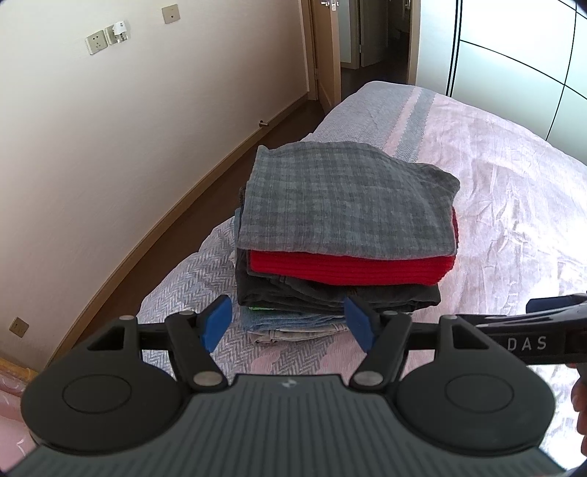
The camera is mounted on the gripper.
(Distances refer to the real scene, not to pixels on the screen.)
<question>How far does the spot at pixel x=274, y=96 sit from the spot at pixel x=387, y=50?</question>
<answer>Around 205.3cm</answer>
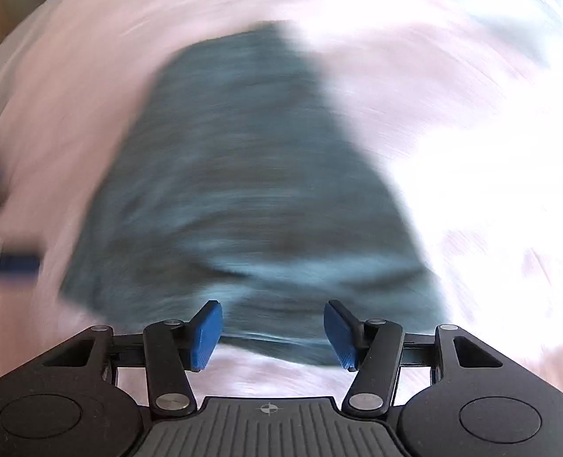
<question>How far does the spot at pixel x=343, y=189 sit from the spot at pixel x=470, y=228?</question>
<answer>Around 10.4cm</answer>
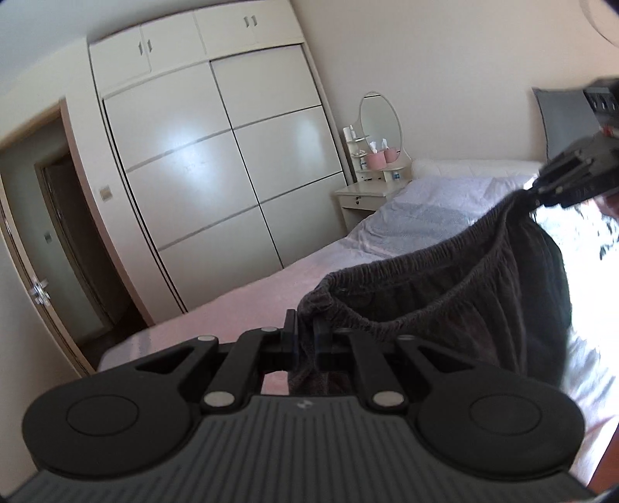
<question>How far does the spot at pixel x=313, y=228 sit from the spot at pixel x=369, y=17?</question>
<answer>Around 174.9cm</answer>
